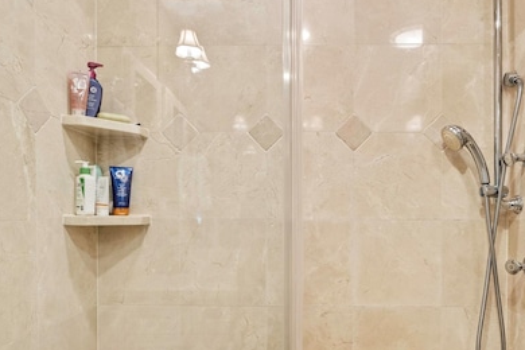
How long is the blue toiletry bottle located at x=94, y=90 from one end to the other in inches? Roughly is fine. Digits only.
6
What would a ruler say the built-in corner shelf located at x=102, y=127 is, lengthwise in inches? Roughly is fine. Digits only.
9
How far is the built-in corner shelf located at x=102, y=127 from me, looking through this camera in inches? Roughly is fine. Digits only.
45
